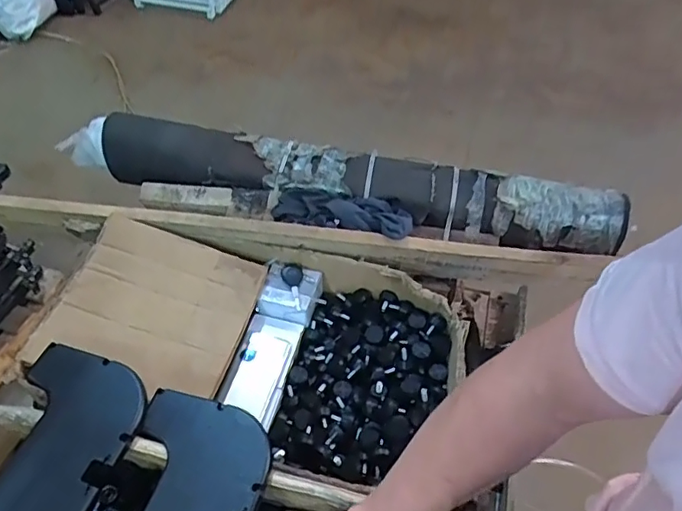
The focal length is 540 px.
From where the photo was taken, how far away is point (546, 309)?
3.081ft

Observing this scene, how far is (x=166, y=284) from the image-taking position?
2.665 feet

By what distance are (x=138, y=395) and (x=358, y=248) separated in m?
0.38

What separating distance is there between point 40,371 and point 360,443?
1.371 feet

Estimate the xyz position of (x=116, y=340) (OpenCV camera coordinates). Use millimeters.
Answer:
(-316, 120, 756)

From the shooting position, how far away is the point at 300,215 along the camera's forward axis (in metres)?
0.88

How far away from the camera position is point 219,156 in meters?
0.97

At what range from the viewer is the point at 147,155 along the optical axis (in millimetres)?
1013

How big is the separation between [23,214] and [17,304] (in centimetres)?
92.0

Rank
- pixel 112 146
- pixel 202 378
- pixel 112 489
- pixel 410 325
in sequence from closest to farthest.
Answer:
pixel 112 489 → pixel 202 378 → pixel 410 325 → pixel 112 146

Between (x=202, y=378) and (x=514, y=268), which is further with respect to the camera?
(x=514, y=268)

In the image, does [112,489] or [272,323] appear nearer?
[112,489]

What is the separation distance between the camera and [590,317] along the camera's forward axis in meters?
0.35

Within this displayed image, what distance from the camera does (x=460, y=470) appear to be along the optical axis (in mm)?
461

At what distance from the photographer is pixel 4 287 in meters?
1.62

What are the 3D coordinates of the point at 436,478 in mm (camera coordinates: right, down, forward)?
(83, 195, 470)

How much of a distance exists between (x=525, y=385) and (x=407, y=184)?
53.3 centimetres

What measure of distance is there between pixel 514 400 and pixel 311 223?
50.2cm

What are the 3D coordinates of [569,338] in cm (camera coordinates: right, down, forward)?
(17.2, 6.2, 40.4)

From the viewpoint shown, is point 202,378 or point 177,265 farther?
point 177,265

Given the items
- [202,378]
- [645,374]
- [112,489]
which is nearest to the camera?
[645,374]

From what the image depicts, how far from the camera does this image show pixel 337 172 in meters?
0.93

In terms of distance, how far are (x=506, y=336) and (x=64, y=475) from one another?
0.74 metres
